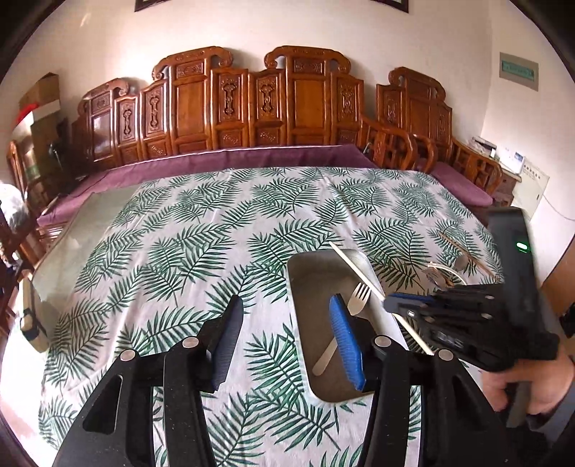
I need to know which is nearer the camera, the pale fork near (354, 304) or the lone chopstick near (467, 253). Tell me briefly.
Going with the pale fork.

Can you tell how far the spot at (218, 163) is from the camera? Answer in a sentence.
That's 100.1 centimetres.

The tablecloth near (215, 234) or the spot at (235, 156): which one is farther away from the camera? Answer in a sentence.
That would be the spot at (235, 156).

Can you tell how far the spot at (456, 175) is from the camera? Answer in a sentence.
I'd say 109.1 centimetres.

